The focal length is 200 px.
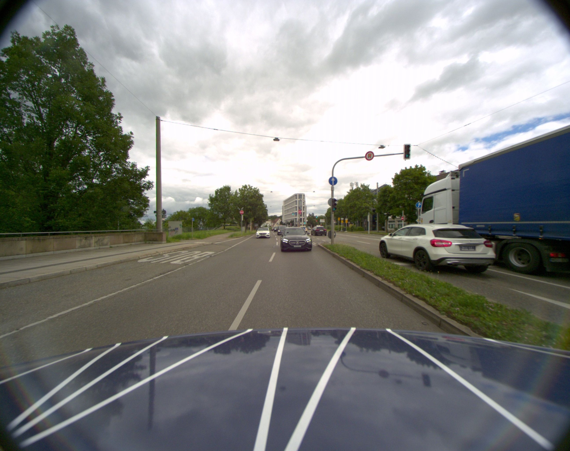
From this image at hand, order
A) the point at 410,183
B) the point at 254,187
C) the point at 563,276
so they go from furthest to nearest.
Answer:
1. the point at 254,187
2. the point at 410,183
3. the point at 563,276

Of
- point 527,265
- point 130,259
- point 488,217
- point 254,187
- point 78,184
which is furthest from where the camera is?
point 254,187

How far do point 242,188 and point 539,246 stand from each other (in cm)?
3600

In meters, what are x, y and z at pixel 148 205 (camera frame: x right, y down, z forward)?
(-30.52, -5.01, 44.50)

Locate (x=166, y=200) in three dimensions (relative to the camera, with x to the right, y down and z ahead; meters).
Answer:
(-11.10, -2.55, 18.54)

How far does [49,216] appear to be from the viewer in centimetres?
1219

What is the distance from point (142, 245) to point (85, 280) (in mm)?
9970

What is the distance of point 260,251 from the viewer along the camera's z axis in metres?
13.6

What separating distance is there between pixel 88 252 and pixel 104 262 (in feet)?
14.6

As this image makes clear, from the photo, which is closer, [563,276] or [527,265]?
[527,265]

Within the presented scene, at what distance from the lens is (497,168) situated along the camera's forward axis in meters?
6.80

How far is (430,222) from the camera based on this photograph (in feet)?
33.5

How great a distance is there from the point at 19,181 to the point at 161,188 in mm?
7822

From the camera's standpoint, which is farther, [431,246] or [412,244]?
[412,244]

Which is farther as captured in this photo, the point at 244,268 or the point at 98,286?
the point at 244,268

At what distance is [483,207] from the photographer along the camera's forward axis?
24.0 feet

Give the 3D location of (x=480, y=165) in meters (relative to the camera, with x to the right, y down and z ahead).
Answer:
(7.18, -2.27, 7.39)

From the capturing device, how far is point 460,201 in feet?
27.2

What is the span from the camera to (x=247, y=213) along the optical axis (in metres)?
36.3

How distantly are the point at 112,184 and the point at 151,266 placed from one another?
1166 cm

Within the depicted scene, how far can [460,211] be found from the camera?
8.35 m

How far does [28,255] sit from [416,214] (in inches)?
1593

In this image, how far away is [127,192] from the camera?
1588 centimetres
